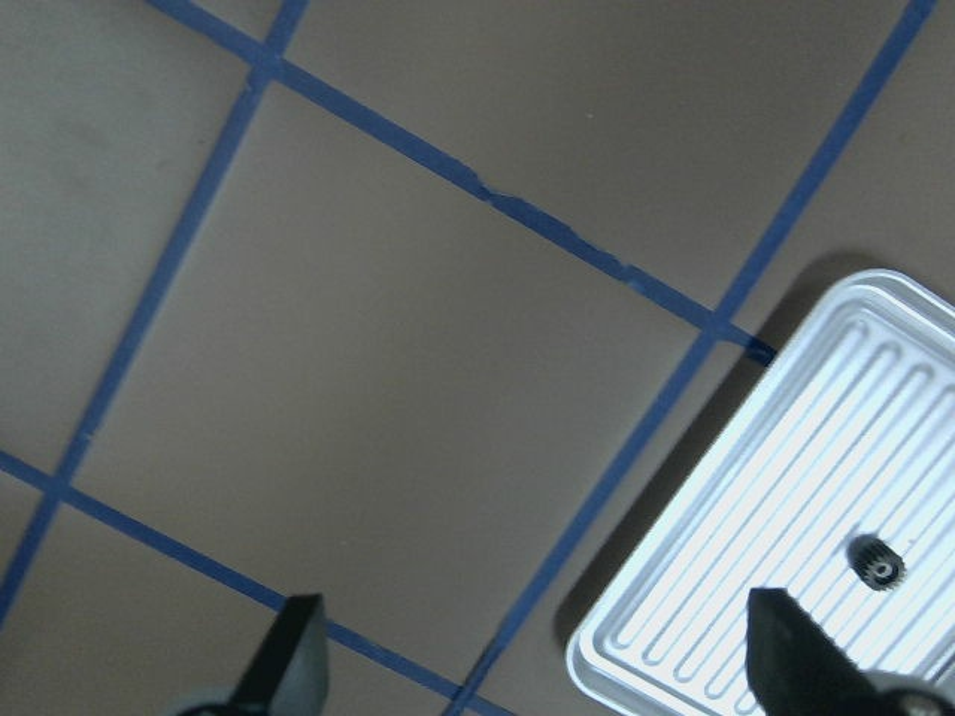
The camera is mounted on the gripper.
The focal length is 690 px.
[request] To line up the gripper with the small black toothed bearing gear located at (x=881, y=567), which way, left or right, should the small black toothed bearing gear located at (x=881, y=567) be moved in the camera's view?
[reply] Left
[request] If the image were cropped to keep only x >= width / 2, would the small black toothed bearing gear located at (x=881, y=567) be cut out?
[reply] No
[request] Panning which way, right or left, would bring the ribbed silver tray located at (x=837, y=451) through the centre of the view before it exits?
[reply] Right
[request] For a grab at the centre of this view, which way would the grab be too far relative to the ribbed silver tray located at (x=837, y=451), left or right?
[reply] Left
